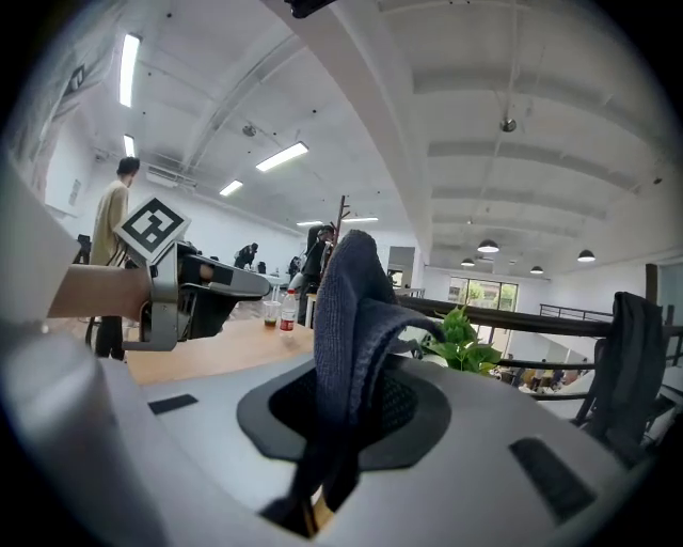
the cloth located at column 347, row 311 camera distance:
8.4 cm
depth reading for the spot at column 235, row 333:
60.5 cm
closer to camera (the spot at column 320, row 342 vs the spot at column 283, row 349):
the spot at column 320, row 342
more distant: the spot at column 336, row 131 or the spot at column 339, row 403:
the spot at column 336, row 131
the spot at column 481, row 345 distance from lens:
32.3 cm
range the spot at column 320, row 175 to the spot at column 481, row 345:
472.7 cm
